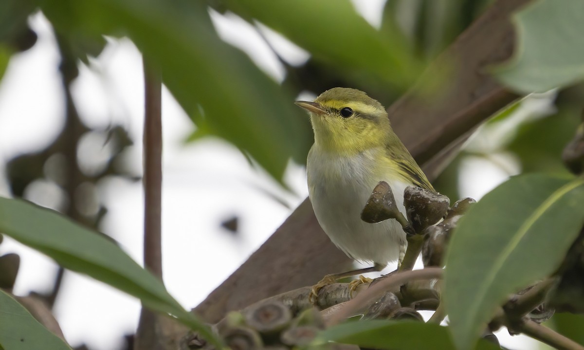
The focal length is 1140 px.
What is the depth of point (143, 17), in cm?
23.7
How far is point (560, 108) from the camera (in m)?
0.429
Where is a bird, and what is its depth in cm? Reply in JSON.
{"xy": [356, 175], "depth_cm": 42.2}
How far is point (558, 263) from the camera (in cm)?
23.2
